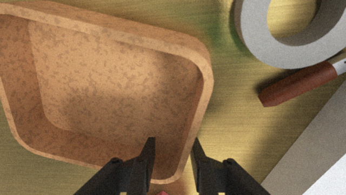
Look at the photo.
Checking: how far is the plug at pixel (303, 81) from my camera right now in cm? 10.6
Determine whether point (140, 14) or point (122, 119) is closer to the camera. point (140, 14)
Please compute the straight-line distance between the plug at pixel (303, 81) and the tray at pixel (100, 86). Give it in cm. 13.0
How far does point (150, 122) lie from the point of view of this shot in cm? 14.6
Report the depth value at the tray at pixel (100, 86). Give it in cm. 13.5
